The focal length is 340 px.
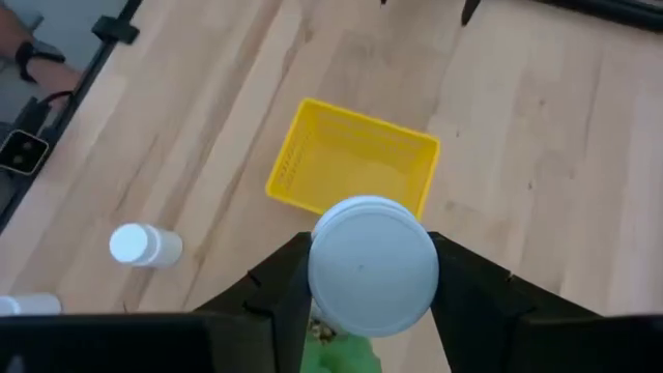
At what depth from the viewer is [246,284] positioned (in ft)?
0.230

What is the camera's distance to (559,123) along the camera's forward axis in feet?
1.326

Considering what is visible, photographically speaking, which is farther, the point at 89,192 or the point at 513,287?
the point at 89,192

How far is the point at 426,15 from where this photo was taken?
44.4 cm

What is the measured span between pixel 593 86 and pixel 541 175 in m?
0.142

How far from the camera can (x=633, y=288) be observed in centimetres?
35.7

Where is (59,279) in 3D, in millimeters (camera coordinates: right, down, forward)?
(-303, 100, 368)

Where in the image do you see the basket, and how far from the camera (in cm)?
[352, 171], 39.3 cm

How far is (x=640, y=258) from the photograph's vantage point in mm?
364

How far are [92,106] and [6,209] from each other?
15.3 centimetres

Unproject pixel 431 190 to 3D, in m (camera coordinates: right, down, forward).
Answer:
(0.113, 0.001, 0.386)

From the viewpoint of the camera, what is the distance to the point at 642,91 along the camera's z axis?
412 mm

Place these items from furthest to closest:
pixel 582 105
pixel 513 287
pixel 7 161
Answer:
pixel 582 105 > pixel 7 161 > pixel 513 287

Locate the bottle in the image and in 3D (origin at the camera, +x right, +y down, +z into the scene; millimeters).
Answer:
(373, 263), at (11, 21, 95)

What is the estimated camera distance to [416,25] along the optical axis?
44.0 centimetres

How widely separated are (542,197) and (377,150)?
0.197 meters

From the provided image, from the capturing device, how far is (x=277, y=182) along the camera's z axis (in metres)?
0.346

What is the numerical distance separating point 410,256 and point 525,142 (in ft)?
1.235

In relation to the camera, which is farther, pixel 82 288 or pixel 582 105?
pixel 582 105
